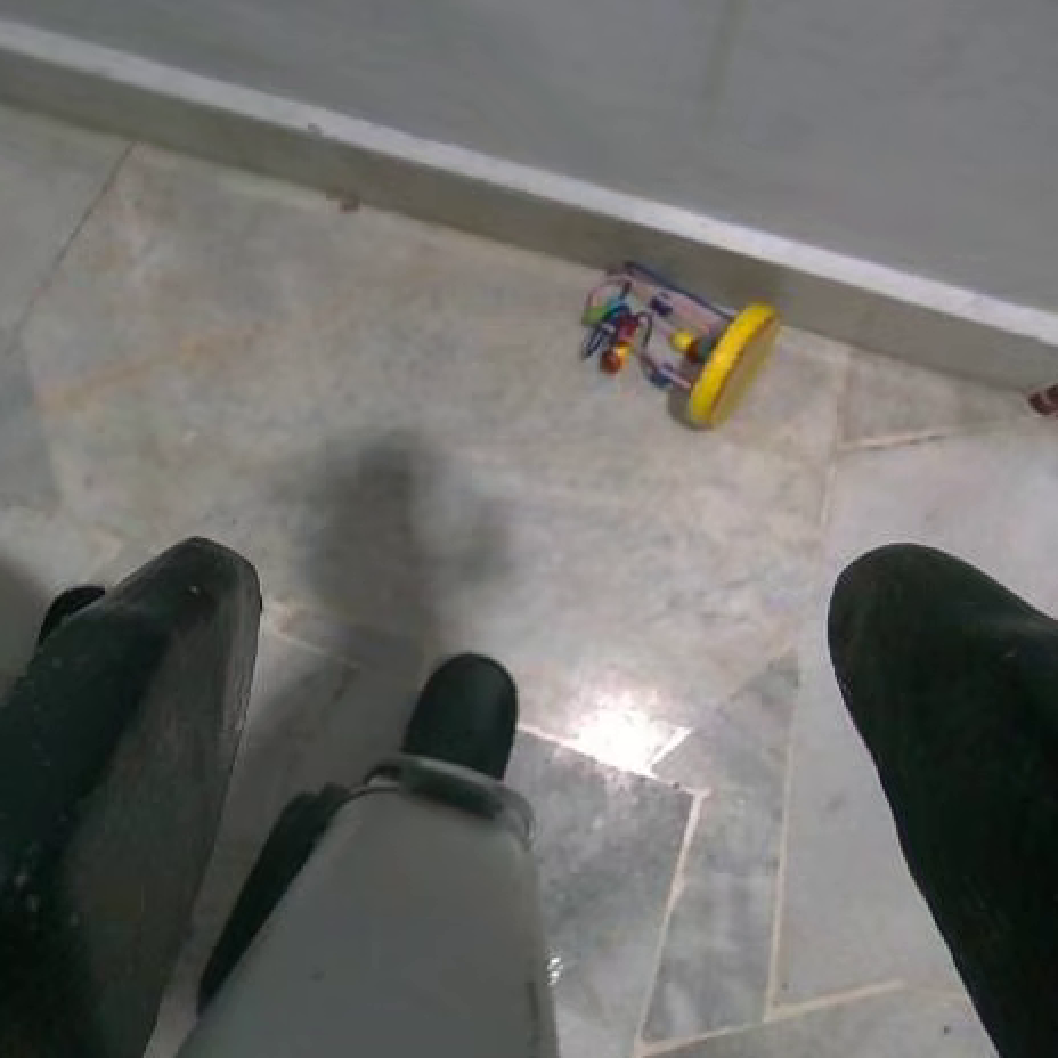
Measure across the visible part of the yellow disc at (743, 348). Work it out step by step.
True span ≈ 8.2 cm
Opposite edges: (699, 424), (768, 306)
Apparent span = sqrt((768 - 699)^2 + (424 - 306)^2) = 137 px
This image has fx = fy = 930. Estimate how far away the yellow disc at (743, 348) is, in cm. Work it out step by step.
Distance = focal length * true span / apparent span = 930 * 8.2 / 137 = 55.7 cm
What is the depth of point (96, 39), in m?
0.602
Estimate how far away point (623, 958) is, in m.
0.602
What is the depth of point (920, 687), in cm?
8.4
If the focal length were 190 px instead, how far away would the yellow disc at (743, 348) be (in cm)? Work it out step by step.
Distance = focal length * true span / apparent span = 190 * 8.2 / 137 = 11.4 cm
